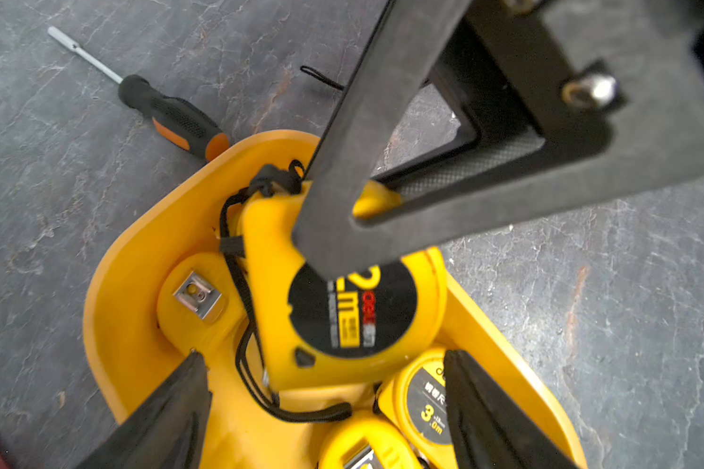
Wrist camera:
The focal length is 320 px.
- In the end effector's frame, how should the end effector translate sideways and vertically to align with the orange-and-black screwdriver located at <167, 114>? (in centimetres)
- 11.2 centimetres to the left / 3.2 centimetres up.
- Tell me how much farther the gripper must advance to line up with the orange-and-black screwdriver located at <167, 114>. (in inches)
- 6.6 inches.
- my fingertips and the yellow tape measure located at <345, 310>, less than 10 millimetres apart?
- No.
